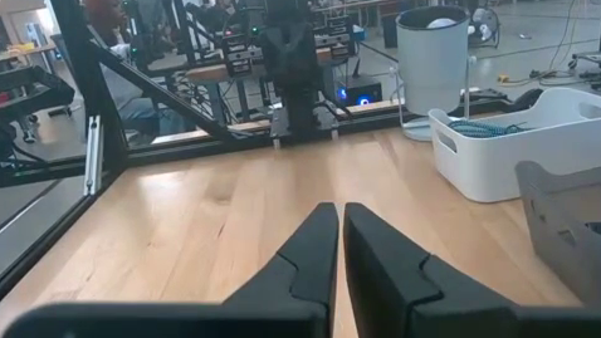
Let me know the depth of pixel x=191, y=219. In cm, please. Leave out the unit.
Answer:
53.9
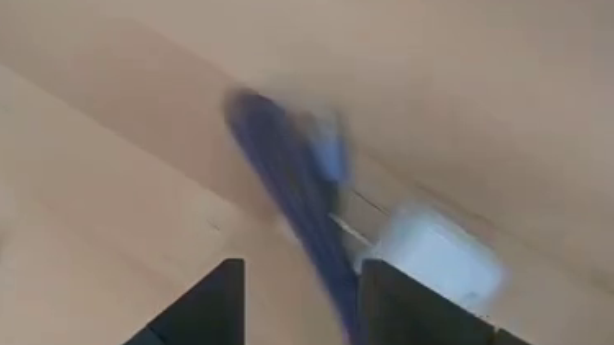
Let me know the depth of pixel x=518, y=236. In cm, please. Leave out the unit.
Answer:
21.7
